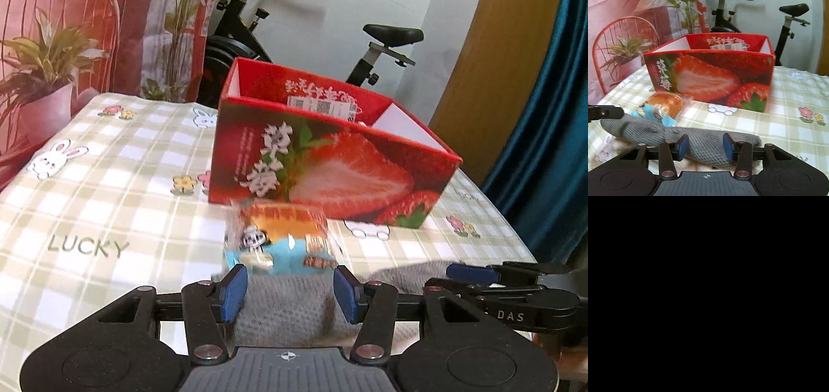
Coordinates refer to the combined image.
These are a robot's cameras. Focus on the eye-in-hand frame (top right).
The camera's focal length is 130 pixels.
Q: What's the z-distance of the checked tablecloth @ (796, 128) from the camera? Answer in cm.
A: Roughly 20.9 centimetres.
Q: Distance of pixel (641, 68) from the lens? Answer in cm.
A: Roughly 59.0 centimetres.
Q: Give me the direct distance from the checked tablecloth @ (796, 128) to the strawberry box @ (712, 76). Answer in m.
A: Roughly 0.208 metres.
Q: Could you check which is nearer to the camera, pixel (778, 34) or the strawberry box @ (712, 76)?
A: The strawberry box @ (712, 76).
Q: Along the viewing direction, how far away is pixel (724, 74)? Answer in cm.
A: Roughly 24.2 centimetres.
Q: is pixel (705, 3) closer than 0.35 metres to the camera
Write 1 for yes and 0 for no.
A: 0
